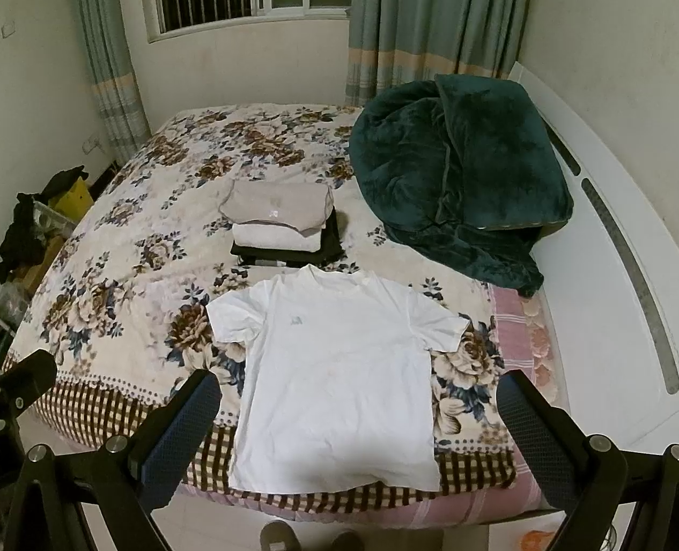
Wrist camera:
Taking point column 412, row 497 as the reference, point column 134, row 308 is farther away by 26.1 cm.
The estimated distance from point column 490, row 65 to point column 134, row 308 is 188.6 cm.
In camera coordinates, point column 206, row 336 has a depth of 78.7 cm.
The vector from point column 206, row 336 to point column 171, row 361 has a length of 11.7 cm.
